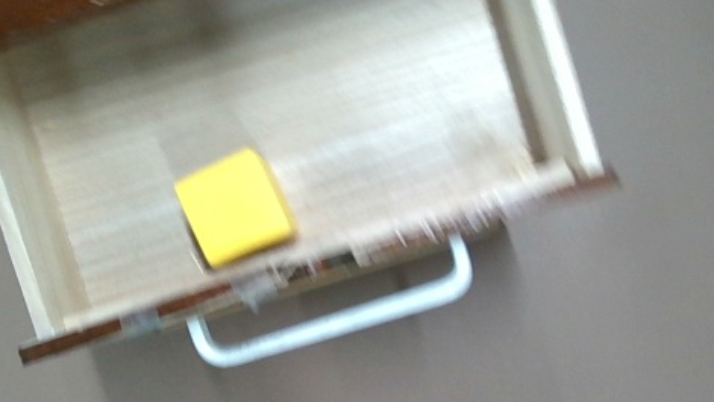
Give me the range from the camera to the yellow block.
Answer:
Around 321 mm.
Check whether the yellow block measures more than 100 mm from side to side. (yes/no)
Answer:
No.
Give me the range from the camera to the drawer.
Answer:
Around 365 mm.
